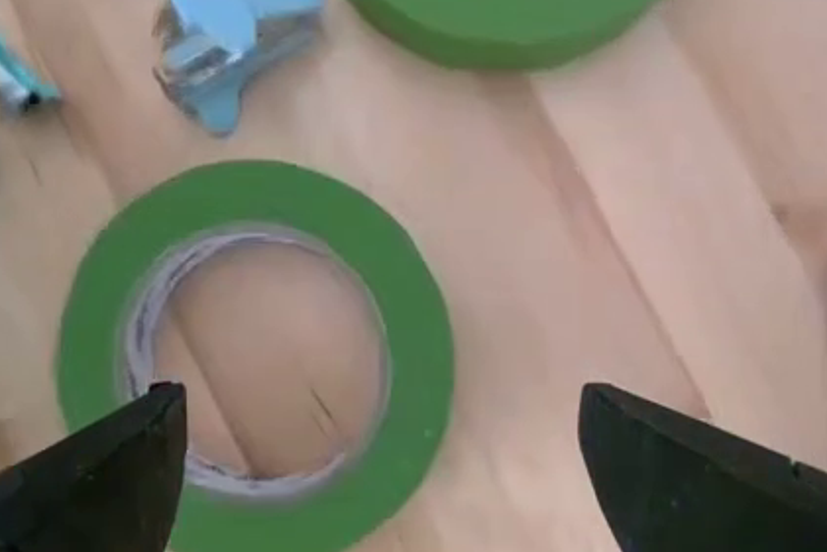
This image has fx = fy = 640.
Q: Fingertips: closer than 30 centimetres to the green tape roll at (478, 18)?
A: Yes.
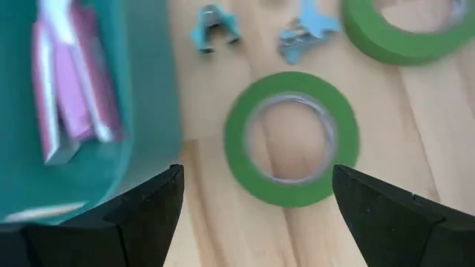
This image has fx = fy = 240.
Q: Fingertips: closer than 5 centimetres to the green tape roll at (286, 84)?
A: No.
